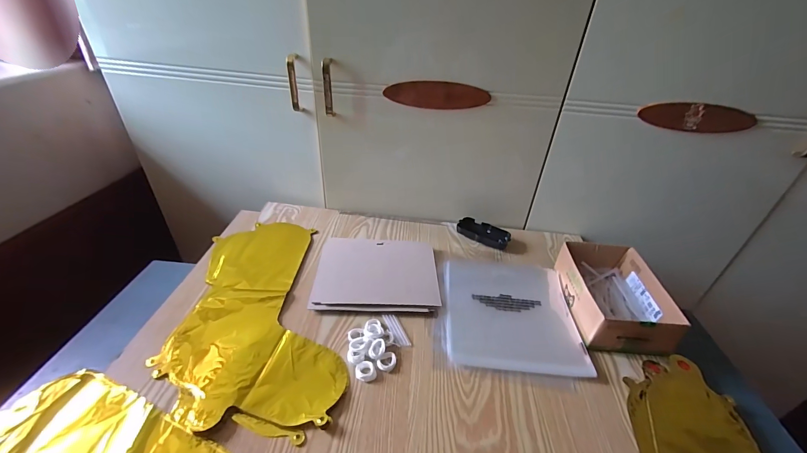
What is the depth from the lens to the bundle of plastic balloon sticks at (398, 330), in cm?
51.7
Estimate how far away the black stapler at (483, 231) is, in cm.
71.8
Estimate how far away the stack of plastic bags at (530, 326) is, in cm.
56.6
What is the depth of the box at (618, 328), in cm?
56.1
